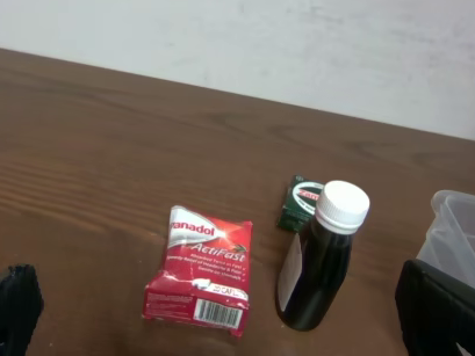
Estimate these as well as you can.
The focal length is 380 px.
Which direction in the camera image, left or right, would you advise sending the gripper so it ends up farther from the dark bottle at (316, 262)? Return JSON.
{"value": "left"}
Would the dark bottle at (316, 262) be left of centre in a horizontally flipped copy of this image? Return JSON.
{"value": "yes"}
